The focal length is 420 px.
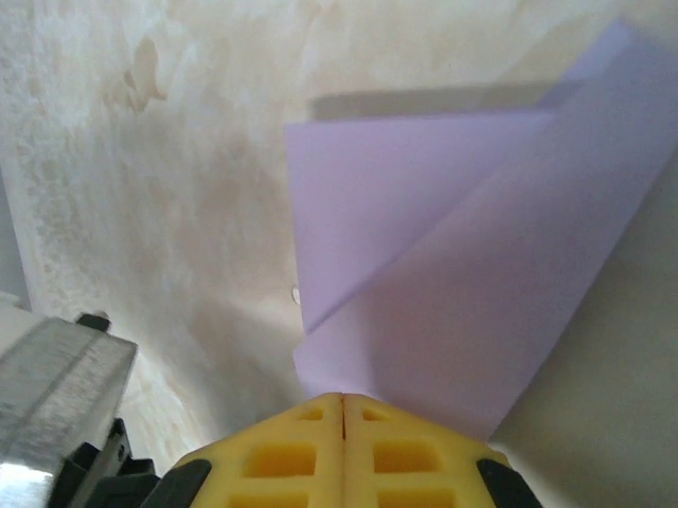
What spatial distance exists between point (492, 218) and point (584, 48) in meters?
0.030

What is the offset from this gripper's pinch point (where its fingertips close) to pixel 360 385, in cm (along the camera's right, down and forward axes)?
(0.5, -0.1, 1.9)

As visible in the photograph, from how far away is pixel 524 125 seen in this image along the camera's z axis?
71mm

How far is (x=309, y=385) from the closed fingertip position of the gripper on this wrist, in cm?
4.0

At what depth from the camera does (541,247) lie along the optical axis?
0.073 metres

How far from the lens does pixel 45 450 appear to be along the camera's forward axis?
0.079 metres

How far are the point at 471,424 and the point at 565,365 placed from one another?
0.084 feet

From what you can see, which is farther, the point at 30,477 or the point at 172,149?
the point at 172,149

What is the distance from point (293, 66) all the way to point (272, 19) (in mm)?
16

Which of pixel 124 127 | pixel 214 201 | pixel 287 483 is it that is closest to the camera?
pixel 287 483

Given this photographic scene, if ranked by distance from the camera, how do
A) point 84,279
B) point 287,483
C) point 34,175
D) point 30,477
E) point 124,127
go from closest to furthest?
point 287,483 → point 30,477 → point 124,127 → point 84,279 → point 34,175

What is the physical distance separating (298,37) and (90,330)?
0.309ft

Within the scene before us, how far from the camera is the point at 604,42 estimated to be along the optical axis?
63mm

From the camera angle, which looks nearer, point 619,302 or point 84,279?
point 619,302

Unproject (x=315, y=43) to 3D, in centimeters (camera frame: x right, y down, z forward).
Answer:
(-0.6, -5.5, 10.6)

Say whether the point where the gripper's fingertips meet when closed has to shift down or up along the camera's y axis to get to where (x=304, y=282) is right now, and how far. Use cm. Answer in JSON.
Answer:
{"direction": "up", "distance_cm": 2.8}

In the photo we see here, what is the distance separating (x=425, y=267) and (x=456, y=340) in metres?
0.017

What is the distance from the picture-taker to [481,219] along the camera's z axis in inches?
3.11

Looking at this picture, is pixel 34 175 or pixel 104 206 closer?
pixel 104 206

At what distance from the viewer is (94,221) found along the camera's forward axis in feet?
0.915

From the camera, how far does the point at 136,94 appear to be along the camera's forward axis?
19.1 cm

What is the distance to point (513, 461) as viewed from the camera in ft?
0.291

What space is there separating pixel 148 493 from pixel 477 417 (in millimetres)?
105

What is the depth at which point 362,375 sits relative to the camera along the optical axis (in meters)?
0.112

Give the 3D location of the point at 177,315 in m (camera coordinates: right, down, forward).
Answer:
(-0.080, 0.029, 0.207)

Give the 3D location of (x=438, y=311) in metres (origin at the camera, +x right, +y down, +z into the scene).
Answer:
(0.021, 0.012, 0.091)

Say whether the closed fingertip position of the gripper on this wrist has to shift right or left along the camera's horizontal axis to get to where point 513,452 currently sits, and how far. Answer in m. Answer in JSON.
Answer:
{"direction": "right", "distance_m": 0.037}
